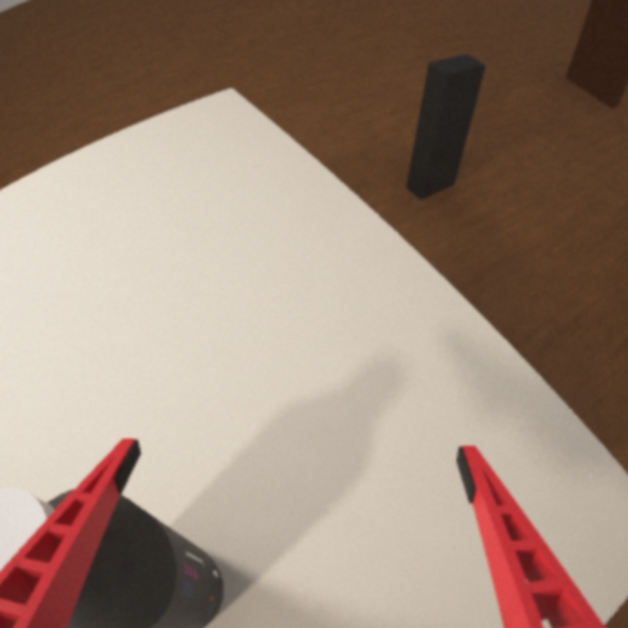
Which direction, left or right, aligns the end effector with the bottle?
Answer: left
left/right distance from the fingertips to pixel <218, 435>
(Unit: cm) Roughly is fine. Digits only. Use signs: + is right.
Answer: -7
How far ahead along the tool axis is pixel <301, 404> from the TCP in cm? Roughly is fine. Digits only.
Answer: 20
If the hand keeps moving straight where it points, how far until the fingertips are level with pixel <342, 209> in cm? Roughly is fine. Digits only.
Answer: 38
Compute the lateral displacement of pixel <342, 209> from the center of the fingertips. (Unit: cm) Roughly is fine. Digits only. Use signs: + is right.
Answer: 2
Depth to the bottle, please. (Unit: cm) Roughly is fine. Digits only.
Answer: 15
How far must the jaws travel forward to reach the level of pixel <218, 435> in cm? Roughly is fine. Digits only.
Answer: 18
